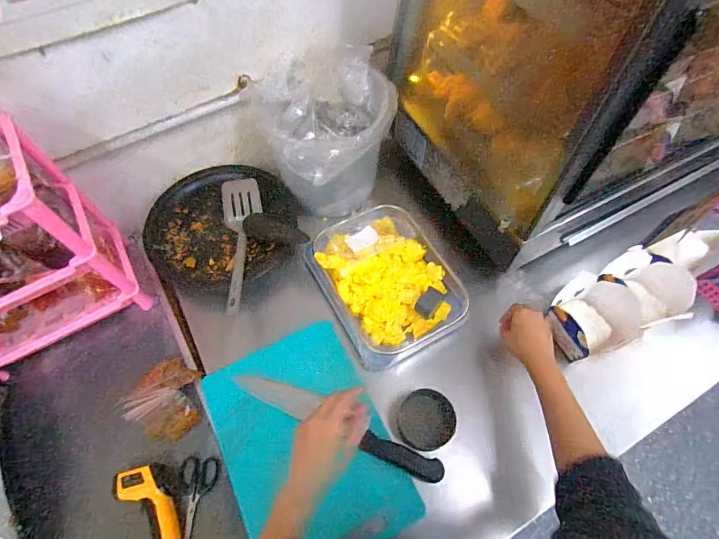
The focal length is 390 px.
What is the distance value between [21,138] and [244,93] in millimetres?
332

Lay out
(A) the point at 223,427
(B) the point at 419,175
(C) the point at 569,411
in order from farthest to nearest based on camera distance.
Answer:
(B) the point at 419,175
(A) the point at 223,427
(C) the point at 569,411

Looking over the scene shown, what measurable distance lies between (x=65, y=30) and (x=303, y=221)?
17.84 inches

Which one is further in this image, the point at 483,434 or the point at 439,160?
the point at 439,160

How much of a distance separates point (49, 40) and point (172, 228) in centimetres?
33.3

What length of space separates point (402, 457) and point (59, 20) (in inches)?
30.35

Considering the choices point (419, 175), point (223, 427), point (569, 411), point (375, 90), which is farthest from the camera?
point (419, 175)

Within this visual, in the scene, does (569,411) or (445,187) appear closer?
(569,411)

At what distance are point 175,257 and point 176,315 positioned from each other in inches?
4.22

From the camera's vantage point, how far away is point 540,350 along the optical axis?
568mm

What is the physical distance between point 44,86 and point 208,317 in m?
0.420

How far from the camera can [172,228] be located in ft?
2.512

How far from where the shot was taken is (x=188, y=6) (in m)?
0.597

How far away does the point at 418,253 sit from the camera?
74.3 cm

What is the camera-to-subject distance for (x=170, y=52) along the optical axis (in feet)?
2.068

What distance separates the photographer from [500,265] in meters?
0.693

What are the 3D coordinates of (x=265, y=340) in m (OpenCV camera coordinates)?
(-0.178, 0.135, 0.750)

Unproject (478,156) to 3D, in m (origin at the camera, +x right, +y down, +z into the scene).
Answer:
(0.206, -0.195, 0.683)

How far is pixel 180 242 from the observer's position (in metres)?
0.755

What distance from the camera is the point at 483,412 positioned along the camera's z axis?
65.6cm

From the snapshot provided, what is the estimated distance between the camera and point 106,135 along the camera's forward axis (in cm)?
66.8

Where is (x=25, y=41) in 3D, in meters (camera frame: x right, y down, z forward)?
(-0.436, -0.298, 0.516)

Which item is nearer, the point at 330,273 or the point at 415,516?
the point at 415,516
